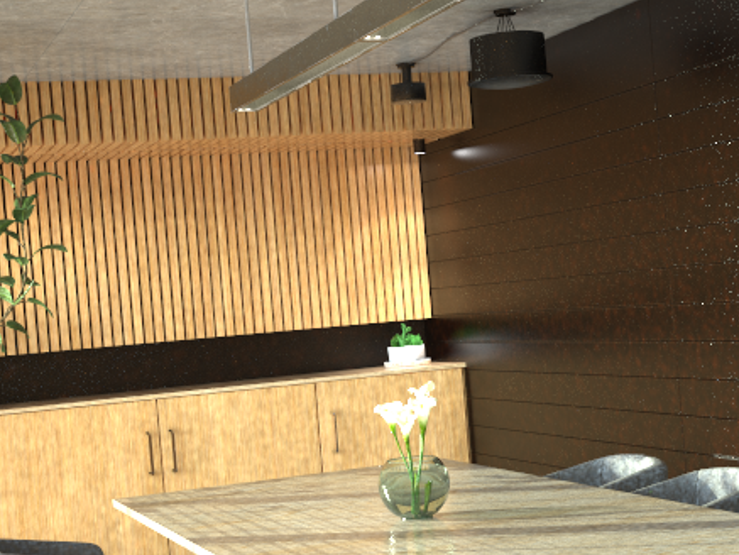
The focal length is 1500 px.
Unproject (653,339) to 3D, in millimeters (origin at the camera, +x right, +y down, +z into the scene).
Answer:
(1733, 377, 9086)

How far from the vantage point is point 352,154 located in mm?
12256

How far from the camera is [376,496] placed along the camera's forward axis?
22.6ft

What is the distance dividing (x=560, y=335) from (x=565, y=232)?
72cm

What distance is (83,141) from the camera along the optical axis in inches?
409

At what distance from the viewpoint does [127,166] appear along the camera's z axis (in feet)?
38.2

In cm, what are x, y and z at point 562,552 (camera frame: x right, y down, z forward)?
(65, 93, 504)

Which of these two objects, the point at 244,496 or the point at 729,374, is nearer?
the point at 244,496

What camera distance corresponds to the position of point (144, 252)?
38.2 feet

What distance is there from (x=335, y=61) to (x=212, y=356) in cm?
572

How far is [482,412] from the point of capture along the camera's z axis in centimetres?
1159

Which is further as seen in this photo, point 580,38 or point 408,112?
point 408,112

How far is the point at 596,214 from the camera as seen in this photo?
9.66 m

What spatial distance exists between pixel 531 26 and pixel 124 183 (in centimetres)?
364

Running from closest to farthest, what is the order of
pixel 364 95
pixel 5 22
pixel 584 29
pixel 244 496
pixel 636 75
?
pixel 244 496 < pixel 5 22 < pixel 636 75 < pixel 584 29 < pixel 364 95

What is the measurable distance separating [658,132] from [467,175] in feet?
9.31

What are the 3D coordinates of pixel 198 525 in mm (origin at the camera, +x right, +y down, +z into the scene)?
(-733, 1066, 6450)

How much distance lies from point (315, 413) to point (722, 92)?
4.48 metres

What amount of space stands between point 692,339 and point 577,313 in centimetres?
142

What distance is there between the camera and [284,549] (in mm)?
5619

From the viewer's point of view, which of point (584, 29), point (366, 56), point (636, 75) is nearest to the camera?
point (636, 75)

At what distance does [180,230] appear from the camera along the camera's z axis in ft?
38.5

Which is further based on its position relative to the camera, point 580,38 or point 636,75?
point 580,38
